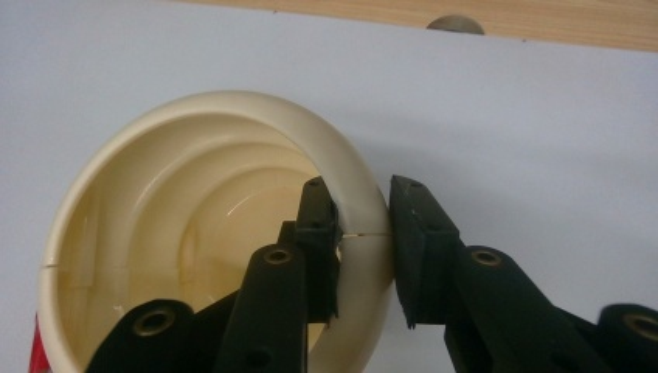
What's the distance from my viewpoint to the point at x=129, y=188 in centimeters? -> 9.7
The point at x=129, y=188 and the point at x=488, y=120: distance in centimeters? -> 21.8
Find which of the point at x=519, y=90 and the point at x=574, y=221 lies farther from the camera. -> point at x=519, y=90
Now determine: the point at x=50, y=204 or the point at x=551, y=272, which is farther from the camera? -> point at x=50, y=204
